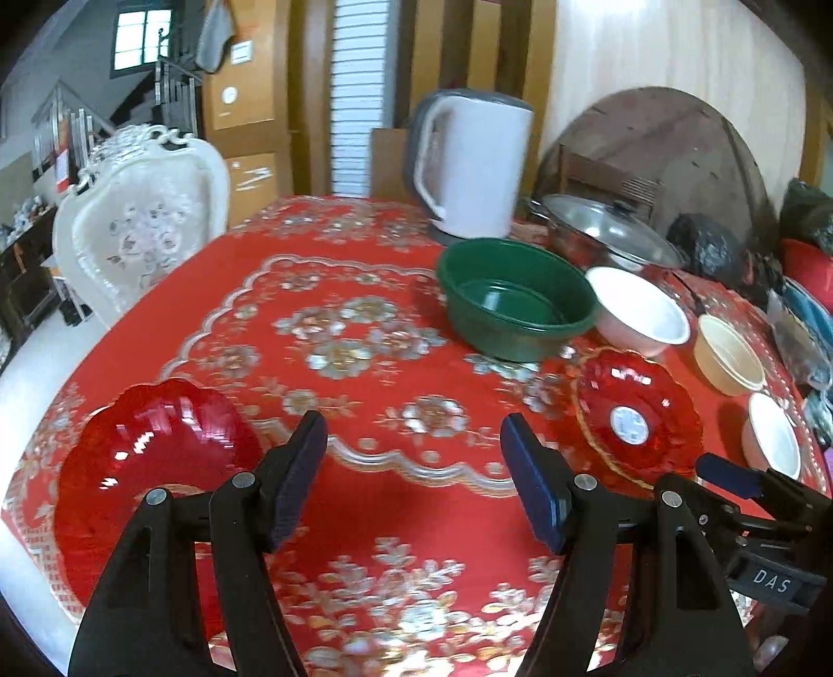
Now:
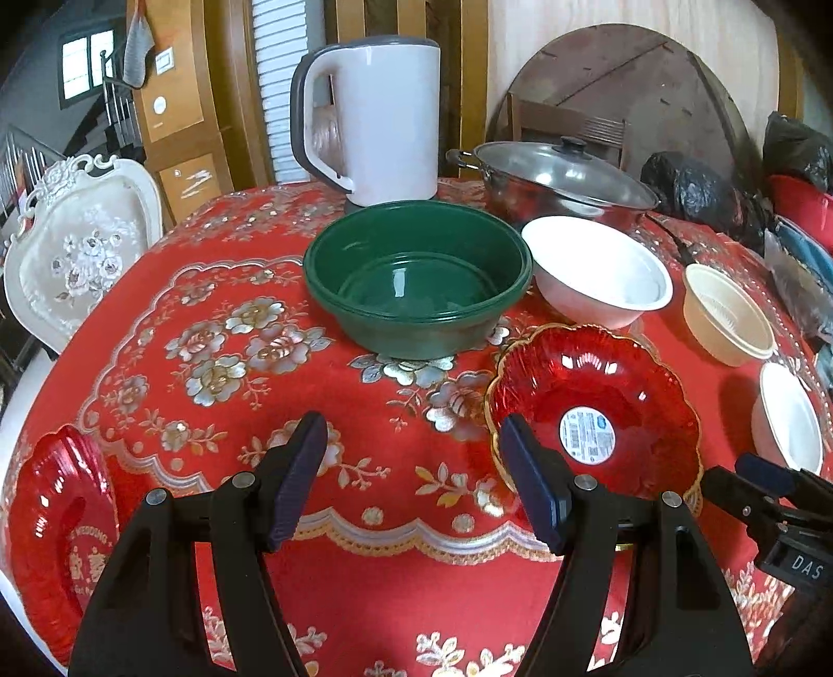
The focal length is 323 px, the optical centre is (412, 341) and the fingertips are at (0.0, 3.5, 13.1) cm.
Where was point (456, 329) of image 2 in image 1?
[547, 341]
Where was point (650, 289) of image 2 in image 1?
[673, 330]
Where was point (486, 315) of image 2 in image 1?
[568, 334]
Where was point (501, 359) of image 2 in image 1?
[573, 367]
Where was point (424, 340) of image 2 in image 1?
[521, 347]
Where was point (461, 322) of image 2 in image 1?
[553, 335]
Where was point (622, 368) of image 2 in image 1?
[653, 383]
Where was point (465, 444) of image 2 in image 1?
[553, 422]
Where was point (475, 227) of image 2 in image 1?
[555, 270]
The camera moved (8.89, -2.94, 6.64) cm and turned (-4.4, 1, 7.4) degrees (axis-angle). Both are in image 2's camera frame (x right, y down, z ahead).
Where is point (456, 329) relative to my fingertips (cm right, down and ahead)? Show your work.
In image 1: (547, 341)
Lens distortion: too large to triangulate
Depth: about 19.5 cm
Right of the camera = (x - centre x) * depth / focal length = (456 - 412) * 19.5 / 323 = 2.7 cm
Down from the camera = (y - centre y) * depth / focal length = (329 - 341) * 19.5 / 323 = -0.7 cm
From the fingertips = (right, down, depth) - fingertips = (2.7, -0.7, 19.5) - (0.0, 3.5, 13.1) = (2.7, -4.2, 6.4) cm
Between the fingers? no
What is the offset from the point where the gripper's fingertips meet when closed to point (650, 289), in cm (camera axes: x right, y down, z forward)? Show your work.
In image 1: (673, 330)
Lens distortion: too large to triangulate
Depth: about 23.8 cm
Right of the camera: about 22.3 cm
Down from the camera: about -4.8 cm
From the fingertips = (right, down, depth) - fingertips = (22.3, -4.8, 23.8) - (0.0, 3.5, 13.1) = (22.3, -8.3, 10.7) cm
Between the fingers? no
